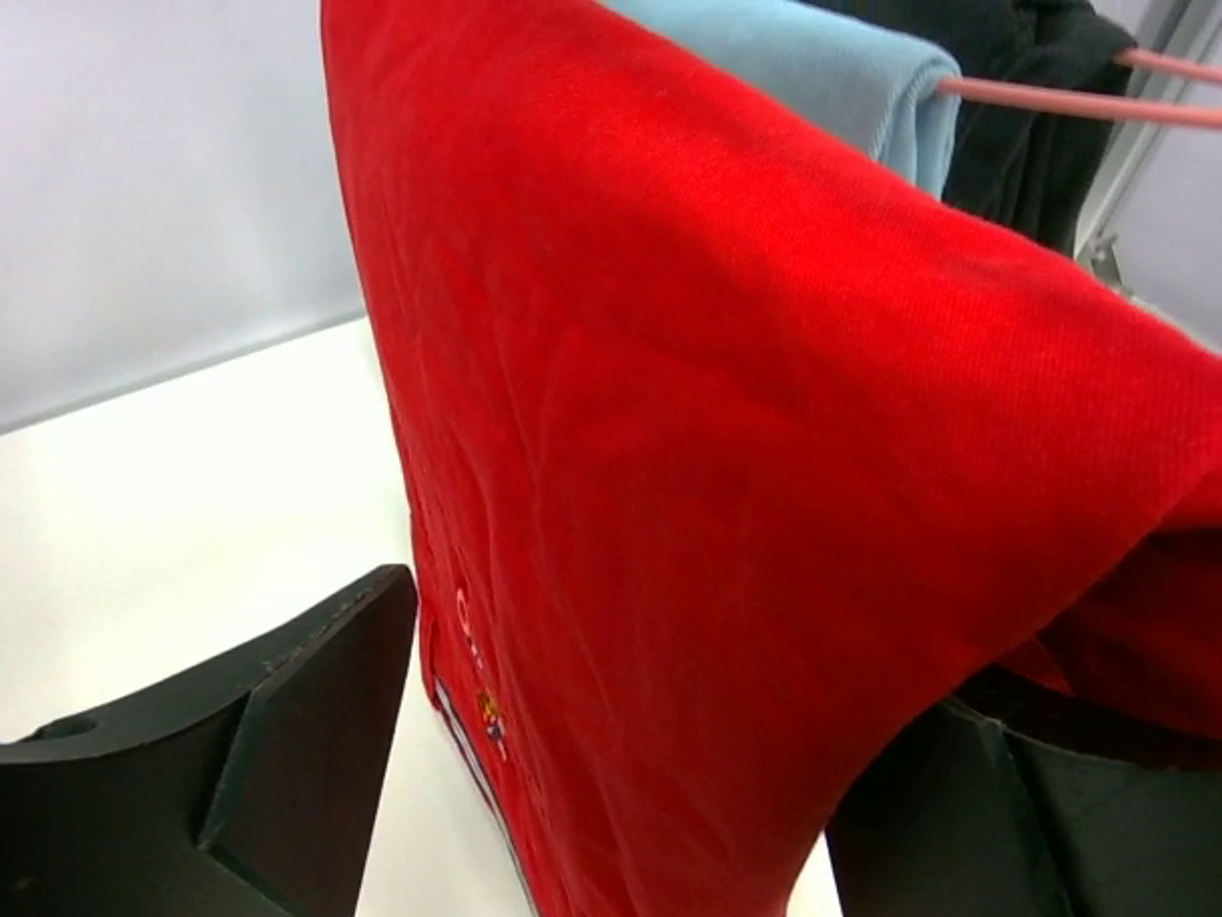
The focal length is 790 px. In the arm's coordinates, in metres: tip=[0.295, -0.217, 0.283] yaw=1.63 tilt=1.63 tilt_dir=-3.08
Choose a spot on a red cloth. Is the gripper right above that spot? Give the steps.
Red cloth: at (773, 440)
Spot straight below the gripper: (595, 583)
Error right in the image ≈ 0.021 m
Error up in the image ≈ -0.019 m, ignoring height (the point only appears above the landing spot because of the viewpoint)
Image right, in the arm's axes = (cos(yaw), sin(yaw)) = (cos(1.63), sin(1.63)) = (-0.059, 0.998)
Image up, in the arm's axes = (-sin(yaw), cos(yaw)) = (-0.998, -0.059)
Move = error right × image right + error up × image up = 0.021 × (-0.059, 0.998) + (-0.019) × (-0.998, -0.059) = (0.018, 0.022) m
Goal = tip + move = (0.295, -0.217) + (0.018, 0.022) = (0.313, -0.195) m
Length of the move = √(0.018² + 0.022²) = 0.028 m
Lined up (within 0.02 m)? 0.028 ≥ 0.02, so no
